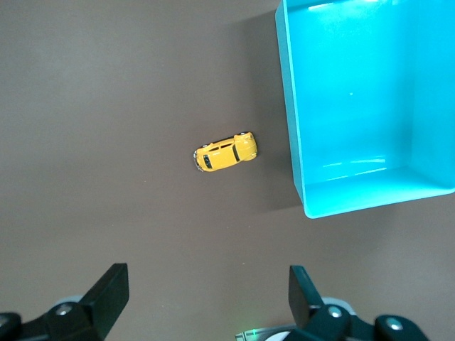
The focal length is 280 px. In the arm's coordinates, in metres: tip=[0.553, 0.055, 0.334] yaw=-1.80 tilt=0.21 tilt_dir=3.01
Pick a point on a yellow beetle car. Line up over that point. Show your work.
Yellow beetle car: at (225, 153)
Spot straight below the gripper: (216, 146)
Gap right in the picture: about 0.014 m
Gap up in the picture: about -0.008 m
Picture right, in the arm's axes = (cos(yaw), sin(yaw)) = (cos(-1.80), sin(-1.80)) = (-0.227, -0.974)
Picture up, in the arm's axes = (-sin(yaw), cos(yaw)) = (0.974, -0.227)
Move = gap right * picture right + gap up * picture up = 0.014 * (-0.227, -0.974) + (-0.008) * (0.974, -0.227) = (-0.011, -0.012) m
Goal = tip + move = (0.553, 0.055) + (-0.011, -0.012) = (0.542, 0.043) m
Distance to move = sqrt((-0.011)^2 + (-0.012)^2) = 0.016 m
Lined up before the move (within 0.02 m)? 0.016 < 0.02, so yes
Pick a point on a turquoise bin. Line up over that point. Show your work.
Turquoise bin: at (368, 64)
Spot straight below the gripper: (216, 146)
Gap right in the picture: about 0.250 m
Gap up in the picture: about 0.130 m
Picture right, in the arm's axes = (cos(yaw), sin(yaw)) = (cos(-1.80), sin(-1.80)) = (-0.227, -0.974)
Picture up, in the arm's axes = (-sin(yaw), cos(yaw)) = (0.974, -0.227)
Move = gap right * picture right + gap up * picture up = 0.250 * (-0.227, -0.974) + 0.130 * (0.974, -0.227) = (0.070, -0.273) m
Goal = tip + move = (0.553, 0.055) + (0.070, -0.273) = (0.623, -0.218) m
Distance to move = sqrt(0.070^2 + (-0.273)^2) = 0.282 m
Lined up before the move (within 0.02 m)? 0.282 >= 0.02, so no
